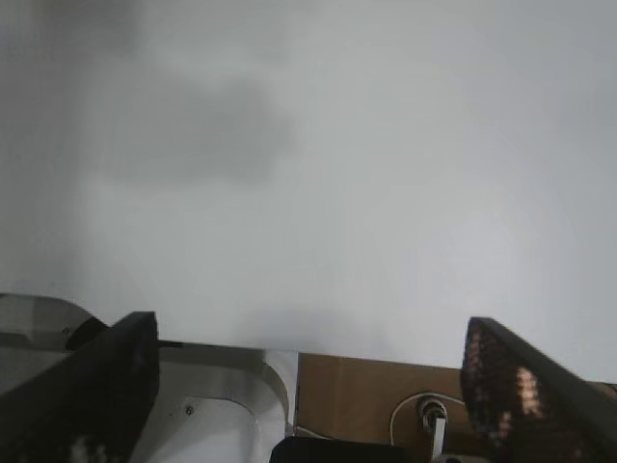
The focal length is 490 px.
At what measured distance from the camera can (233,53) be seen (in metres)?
0.331

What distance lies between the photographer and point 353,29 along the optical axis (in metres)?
0.328

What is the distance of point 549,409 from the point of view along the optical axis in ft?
0.278

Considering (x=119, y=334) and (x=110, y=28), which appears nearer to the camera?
(x=119, y=334)

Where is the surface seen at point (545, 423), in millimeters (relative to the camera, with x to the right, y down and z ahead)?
(40, 35, 86)

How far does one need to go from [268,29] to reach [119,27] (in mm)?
102

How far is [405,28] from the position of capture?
1.069ft

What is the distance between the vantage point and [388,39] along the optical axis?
1.069ft

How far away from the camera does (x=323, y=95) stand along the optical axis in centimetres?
32.4

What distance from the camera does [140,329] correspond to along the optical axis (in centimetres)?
10.8

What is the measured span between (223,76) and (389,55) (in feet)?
0.363

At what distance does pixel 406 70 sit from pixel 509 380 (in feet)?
0.852

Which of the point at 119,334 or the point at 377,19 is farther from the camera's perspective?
the point at 377,19

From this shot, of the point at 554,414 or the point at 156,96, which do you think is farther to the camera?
the point at 156,96

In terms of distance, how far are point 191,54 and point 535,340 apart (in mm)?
285

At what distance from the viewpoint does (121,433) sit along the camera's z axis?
3.97 inches

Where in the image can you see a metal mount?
(222, 405)

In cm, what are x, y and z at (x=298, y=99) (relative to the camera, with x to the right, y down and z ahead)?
(-0.9, -8.0, 32.5)
